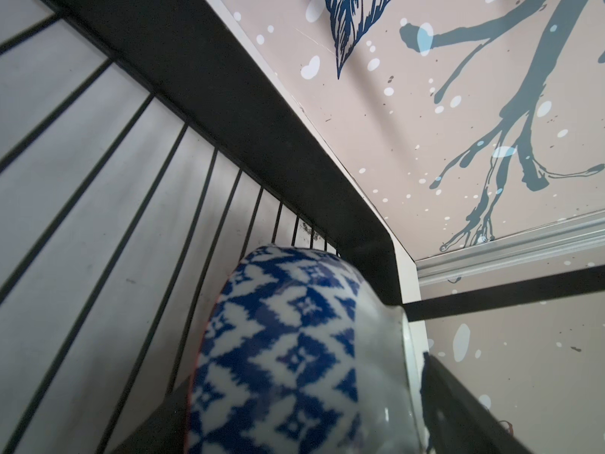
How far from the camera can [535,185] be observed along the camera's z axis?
0.385 meters

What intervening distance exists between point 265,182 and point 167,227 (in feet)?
0.230

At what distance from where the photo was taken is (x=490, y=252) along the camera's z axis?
0.486 meters

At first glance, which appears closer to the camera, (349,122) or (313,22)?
(313,22)

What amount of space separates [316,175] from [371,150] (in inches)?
9.91

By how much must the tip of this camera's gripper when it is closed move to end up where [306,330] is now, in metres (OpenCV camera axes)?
(-0.006, -0.023, -0.025)

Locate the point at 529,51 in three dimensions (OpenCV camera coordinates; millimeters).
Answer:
(259, -186, 269)

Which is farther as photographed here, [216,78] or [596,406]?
[596,406]

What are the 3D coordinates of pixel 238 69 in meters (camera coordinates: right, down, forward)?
(-0.029, -0.068, 0.120)

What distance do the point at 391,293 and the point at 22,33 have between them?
0.721ft

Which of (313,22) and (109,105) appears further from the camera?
(313,22)

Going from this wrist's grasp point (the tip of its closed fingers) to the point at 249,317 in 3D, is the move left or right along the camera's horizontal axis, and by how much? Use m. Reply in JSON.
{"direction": "left", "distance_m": 0.022}

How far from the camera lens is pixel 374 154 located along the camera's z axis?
390mm

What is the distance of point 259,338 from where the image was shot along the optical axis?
0.070 metres

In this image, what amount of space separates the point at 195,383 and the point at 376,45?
34.1 centimetres

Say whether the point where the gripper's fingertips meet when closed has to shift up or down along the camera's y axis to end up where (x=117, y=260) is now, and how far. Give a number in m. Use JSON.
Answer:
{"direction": "up", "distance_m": 0.038}

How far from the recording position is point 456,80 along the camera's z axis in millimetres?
302

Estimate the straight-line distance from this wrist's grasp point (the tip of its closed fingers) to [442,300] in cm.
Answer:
10.5

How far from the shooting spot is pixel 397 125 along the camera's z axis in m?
0.353

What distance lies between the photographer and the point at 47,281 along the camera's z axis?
0.284 ft

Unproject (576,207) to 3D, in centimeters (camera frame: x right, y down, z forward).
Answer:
(47.0, -3.1, 40.2)

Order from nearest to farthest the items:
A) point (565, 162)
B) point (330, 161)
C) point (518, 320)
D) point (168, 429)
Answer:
point (168, 429), point (330, 161), point (565, 162), point (518, 320)

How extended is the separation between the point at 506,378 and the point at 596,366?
4.50 inches

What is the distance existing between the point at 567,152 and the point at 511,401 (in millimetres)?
362

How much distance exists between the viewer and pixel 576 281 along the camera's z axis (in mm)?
123

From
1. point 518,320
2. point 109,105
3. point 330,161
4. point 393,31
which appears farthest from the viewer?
point 518,320

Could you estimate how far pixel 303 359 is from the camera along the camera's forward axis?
0.217ft
